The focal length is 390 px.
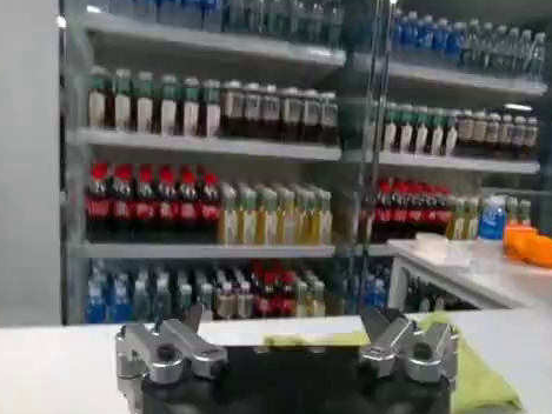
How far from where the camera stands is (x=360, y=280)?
1405mm

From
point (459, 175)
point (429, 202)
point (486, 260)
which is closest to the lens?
point (486, 260)

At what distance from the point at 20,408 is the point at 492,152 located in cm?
184.6

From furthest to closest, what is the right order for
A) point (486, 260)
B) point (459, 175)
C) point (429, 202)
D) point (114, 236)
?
1. point (459, 175)
2. point (429, 202)
3. point (114, 236)
4. point (486, 260)

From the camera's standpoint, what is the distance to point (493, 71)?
1680 mm

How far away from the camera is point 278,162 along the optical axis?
169.1cm

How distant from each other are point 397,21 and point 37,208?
164.7cm

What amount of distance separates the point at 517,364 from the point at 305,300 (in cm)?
91.5

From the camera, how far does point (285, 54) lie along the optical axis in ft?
4.45

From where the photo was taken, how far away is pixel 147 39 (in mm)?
1249

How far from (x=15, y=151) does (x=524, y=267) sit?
191.0 cm

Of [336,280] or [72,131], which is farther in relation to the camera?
[336,280]

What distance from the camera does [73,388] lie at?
42.3cm

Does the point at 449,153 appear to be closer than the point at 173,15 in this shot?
No

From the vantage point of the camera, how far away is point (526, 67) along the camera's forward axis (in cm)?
172.0

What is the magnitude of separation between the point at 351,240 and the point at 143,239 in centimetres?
71.2

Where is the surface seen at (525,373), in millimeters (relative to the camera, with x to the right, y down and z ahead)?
(350, 235, 553)

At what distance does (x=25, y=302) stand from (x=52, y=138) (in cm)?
75.2

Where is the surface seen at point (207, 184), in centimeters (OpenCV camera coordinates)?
(-23.6, -7.8, 132.6)

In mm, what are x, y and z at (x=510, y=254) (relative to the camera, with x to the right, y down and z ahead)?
(736, 151, 1248)

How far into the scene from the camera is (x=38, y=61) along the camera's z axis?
1.55 meters

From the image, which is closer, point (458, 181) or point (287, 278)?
point (287, 278)

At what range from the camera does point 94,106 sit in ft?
3.85
